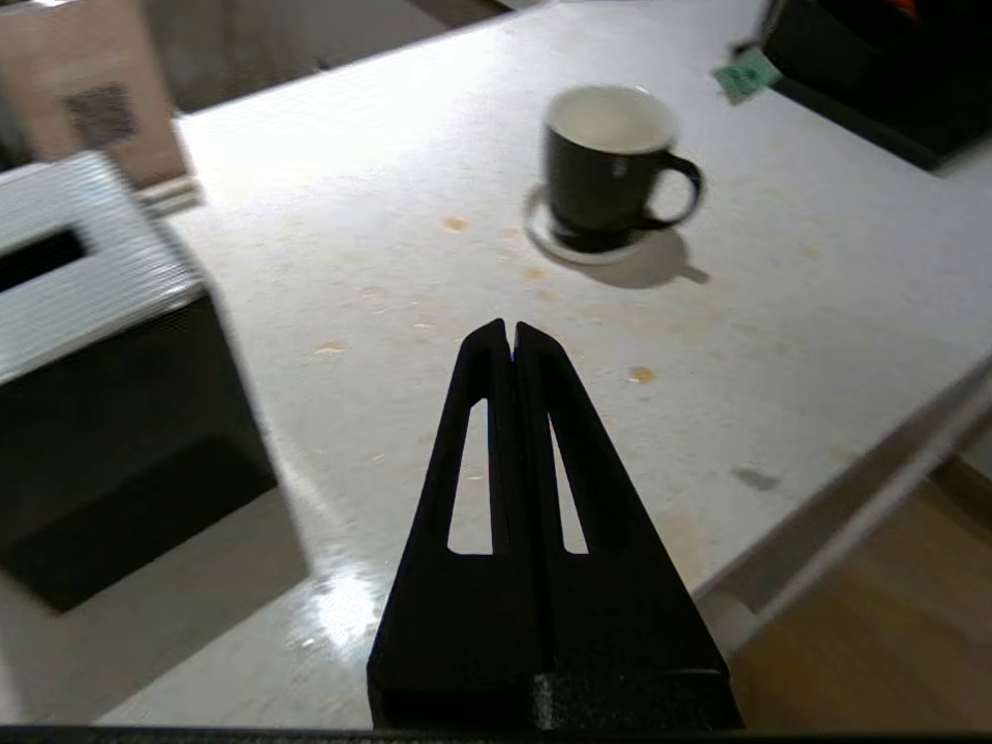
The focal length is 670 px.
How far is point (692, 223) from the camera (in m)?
0.551
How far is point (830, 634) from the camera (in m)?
1.220
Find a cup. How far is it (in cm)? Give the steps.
Location: (610, 143)
Edge pixels: (619, 87), (627, 244)
Apparent size = sqrt((627 - 619)^2 + (244 - 87)^2) = 157 px
True size: about 11.4 cm
Distance = focal length * true size / apparent size = 670 * 11.4 / 157 = 48.6 cm
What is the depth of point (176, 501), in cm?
34.3
